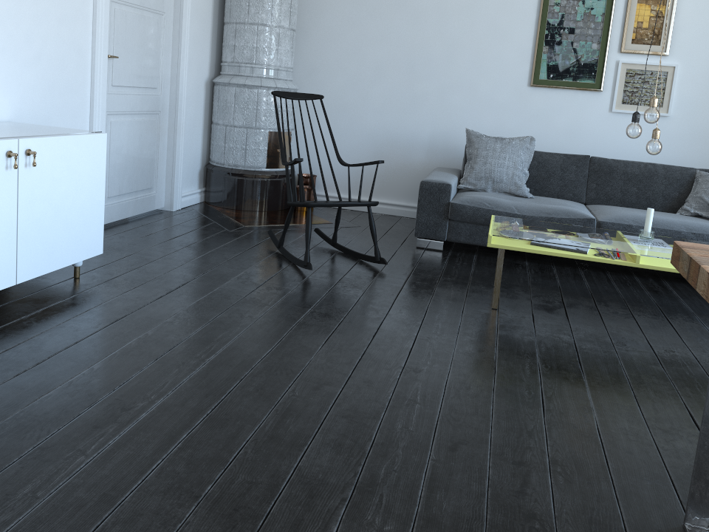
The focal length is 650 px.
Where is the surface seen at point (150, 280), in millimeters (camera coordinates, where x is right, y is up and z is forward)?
(-1041, -71, 3335)

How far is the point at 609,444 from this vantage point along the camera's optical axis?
2168 millimetres

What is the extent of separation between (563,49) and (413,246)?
2087 mm

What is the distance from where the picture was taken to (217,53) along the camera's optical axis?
5.36 m

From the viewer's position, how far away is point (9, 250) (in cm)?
265

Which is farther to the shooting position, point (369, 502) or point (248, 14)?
point (248, 14)

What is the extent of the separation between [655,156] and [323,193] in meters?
2.77

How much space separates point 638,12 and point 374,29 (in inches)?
83.0

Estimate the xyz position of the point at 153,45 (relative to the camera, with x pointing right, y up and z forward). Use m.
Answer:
(-1.44, 1.57, 4.49)

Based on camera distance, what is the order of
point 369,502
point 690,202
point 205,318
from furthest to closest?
point 690,202, point 205,318, point 369,502

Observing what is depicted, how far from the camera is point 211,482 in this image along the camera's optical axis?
1.77 meters

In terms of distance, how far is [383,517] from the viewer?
1703mm

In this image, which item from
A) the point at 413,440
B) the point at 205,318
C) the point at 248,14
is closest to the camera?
the point at 413,440

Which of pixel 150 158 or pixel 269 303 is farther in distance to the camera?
pixel 150 158

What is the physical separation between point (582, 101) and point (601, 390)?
328 cm

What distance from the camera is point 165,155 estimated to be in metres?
4.93

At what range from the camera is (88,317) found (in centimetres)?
278

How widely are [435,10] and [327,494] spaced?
4473 mm

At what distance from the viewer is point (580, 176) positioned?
16.1 feet

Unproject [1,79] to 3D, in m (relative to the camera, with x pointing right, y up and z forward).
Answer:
(-1.76, 0.92, 3.13)

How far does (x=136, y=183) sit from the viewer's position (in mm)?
4598

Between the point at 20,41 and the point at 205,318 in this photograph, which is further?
the point at 20,41

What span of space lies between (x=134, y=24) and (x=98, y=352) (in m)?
2.66
